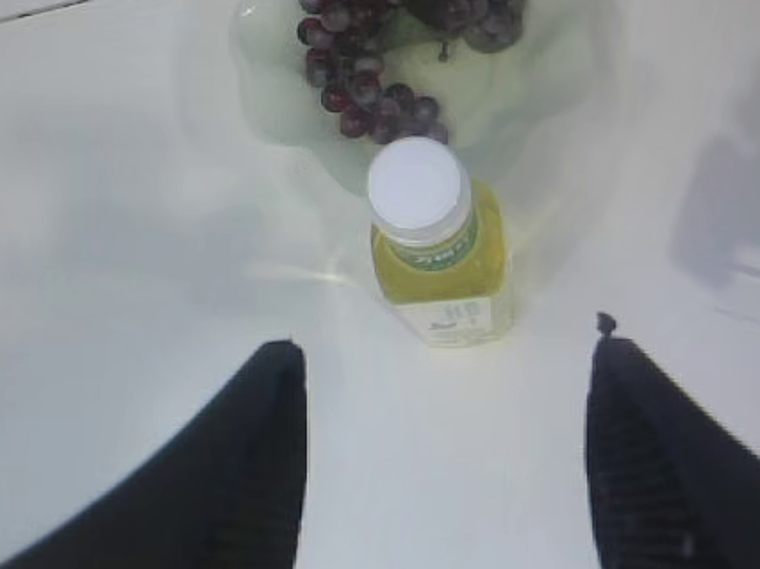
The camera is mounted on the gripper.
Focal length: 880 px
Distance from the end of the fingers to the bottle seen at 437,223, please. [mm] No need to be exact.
roughly 214 millimeters

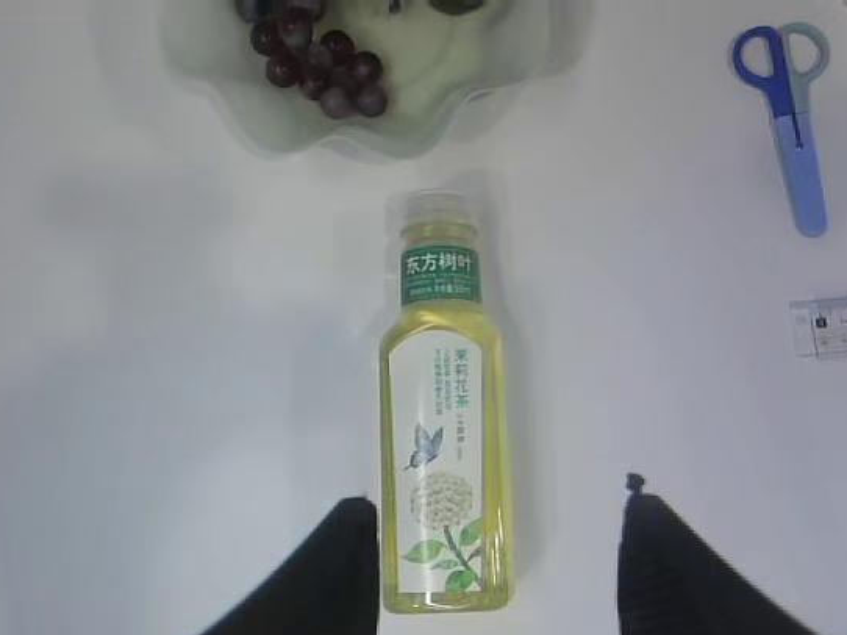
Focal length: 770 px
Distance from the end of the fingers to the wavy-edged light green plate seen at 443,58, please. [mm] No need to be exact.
roughly 387 millimeters

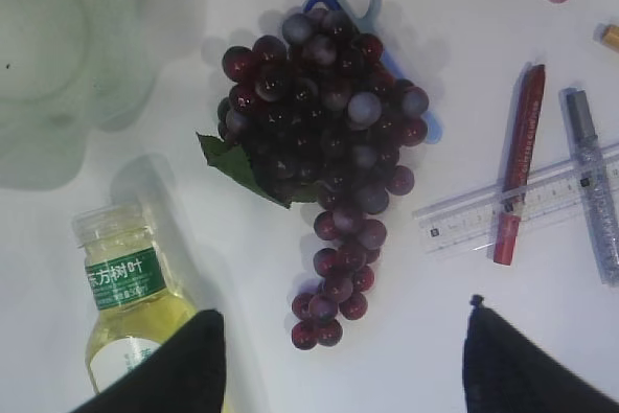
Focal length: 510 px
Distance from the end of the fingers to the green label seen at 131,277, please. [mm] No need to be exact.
roughly 224 millimeters

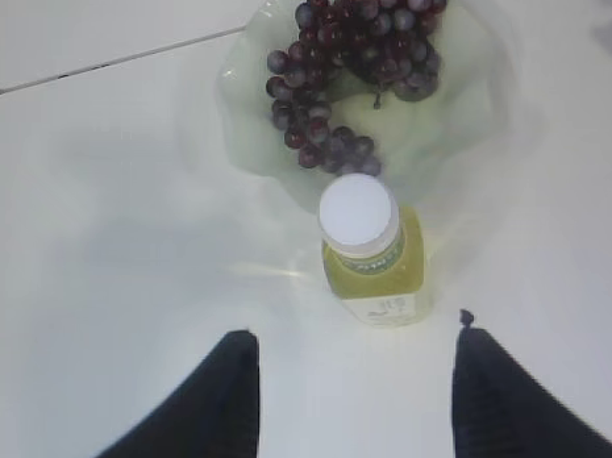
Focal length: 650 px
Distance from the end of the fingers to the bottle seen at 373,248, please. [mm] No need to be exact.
roughly 203 millimeters

